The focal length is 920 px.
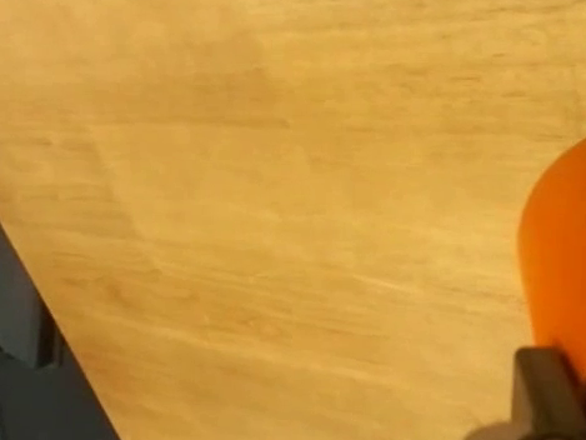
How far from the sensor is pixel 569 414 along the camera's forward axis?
0.440 ft

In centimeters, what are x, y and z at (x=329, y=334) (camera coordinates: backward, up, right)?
(-49.1, -6.2, 2.0)

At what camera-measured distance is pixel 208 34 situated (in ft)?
1.388

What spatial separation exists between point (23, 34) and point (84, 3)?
6.3 centimetres

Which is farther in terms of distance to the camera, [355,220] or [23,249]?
[23,249]

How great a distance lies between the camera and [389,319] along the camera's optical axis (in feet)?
1.485

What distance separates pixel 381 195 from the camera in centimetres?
40.9

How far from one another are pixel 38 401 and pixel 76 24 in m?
1.703

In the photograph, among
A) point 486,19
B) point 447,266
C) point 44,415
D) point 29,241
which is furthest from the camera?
point 44,415

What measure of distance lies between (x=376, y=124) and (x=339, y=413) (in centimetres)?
20.8

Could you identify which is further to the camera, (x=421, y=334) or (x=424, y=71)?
(x=421, y=334)

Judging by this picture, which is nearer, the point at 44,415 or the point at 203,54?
the point at 203,54

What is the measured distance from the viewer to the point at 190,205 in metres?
0.506

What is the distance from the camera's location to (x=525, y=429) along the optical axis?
14.2cm

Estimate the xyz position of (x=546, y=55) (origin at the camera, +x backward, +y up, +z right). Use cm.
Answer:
(-31.9, 5.7, 8.9)

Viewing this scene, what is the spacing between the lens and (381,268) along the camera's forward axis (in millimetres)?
436

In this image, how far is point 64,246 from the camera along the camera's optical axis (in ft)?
2.038

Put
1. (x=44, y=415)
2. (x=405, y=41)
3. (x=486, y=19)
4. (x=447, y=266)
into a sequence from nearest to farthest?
(x=486, y=19) < (x=405, y=41) < (x=447, y=266) < (x=44, y=415)

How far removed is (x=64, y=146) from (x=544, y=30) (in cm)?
32.1

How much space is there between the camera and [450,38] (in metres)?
0.341

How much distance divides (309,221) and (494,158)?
0.120 m

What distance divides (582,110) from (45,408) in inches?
76.32

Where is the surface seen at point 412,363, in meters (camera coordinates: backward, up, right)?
(-0.460, -0.073, 0.061)
